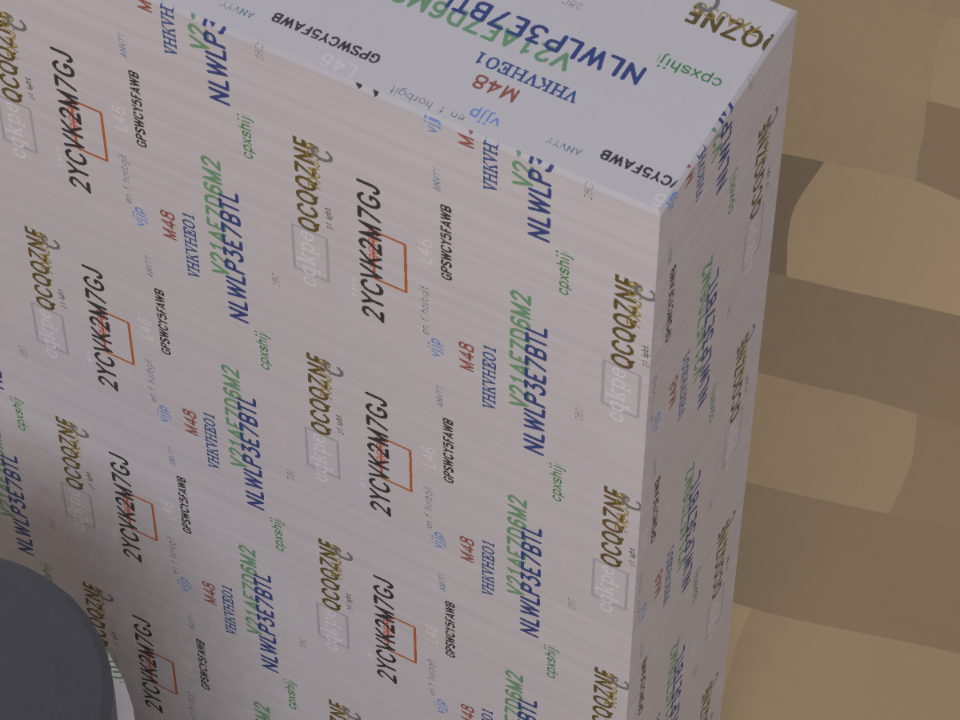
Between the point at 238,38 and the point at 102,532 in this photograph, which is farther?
the point at 102,532

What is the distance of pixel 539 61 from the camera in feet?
2.082

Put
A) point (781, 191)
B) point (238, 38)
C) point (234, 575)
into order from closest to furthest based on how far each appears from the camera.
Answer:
point (238, 38)
point (234, 575)
point (781, 191)

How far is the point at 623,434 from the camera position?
0.671 m

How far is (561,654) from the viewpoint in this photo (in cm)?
74.5

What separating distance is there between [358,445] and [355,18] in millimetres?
115

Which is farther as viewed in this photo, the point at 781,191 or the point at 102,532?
the point at 781,191

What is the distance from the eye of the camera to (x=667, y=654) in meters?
0.763

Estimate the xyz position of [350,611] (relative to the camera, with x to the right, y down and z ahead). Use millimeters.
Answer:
(-28, 55, 778)

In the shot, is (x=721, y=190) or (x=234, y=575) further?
(x=234, y=575)

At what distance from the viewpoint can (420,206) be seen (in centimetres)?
64.9

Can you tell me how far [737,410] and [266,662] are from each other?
0.483 feet

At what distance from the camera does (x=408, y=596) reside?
2.492 feet

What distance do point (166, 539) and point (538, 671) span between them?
0.097 metres

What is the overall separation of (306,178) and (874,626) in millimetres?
290

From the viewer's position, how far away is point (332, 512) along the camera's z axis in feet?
2.458

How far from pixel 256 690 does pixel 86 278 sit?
14.1 centimetres

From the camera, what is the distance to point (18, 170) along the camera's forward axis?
711 millimetres

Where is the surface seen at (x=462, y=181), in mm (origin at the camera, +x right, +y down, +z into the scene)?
(-3, -32, 636)

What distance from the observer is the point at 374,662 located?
79.0 cm

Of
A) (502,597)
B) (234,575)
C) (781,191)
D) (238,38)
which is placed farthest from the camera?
(781,191)

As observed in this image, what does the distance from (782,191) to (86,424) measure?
27.5cm

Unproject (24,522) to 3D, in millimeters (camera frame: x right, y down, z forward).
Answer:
(-106, 38, 826)
